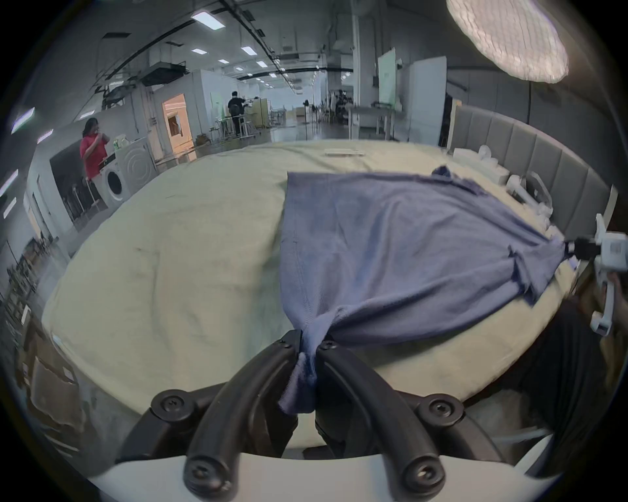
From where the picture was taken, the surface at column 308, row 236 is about 277 millimetres away.
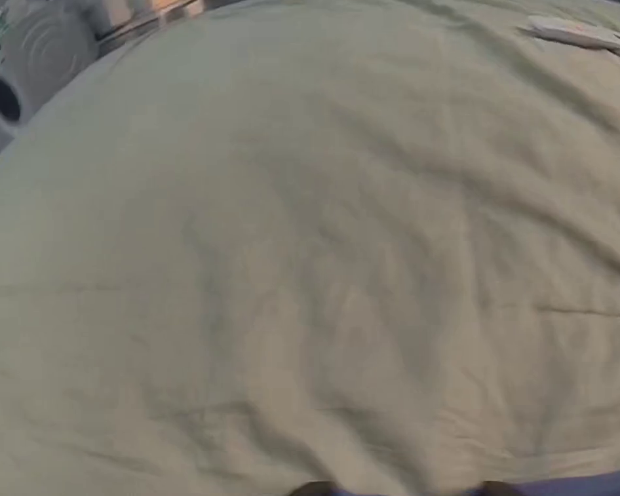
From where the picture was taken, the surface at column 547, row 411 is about 93 millimetres away.
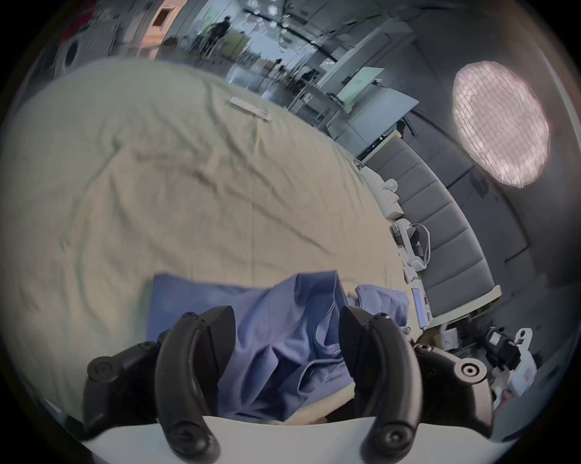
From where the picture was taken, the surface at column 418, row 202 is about 765 millimetres away.
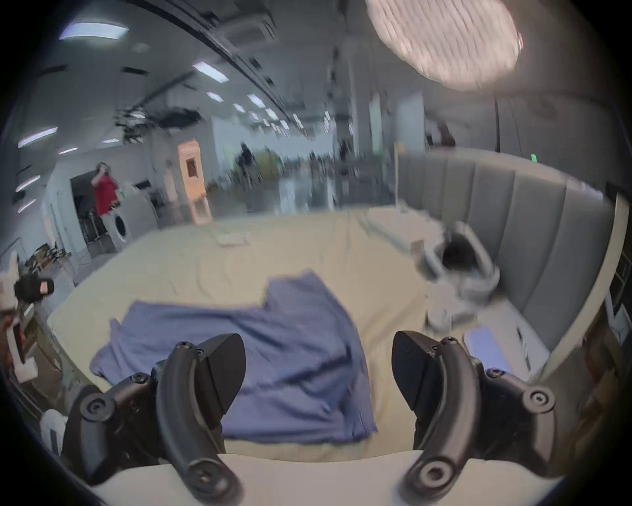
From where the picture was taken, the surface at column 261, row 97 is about 5175 millimetres away.
